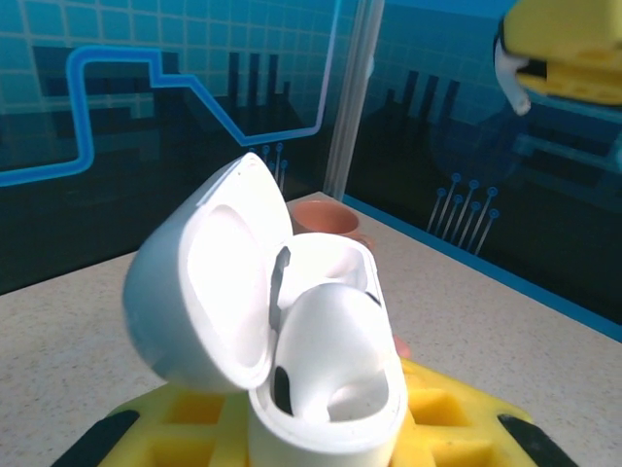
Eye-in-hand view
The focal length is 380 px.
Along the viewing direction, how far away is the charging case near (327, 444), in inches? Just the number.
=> 1.7
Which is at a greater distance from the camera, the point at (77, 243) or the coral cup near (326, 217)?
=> coral cup near (326, 217)
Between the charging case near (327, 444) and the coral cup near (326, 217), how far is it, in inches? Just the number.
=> 24.9
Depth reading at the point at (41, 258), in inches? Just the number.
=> 19.7
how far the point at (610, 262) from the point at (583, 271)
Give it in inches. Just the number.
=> 1.7
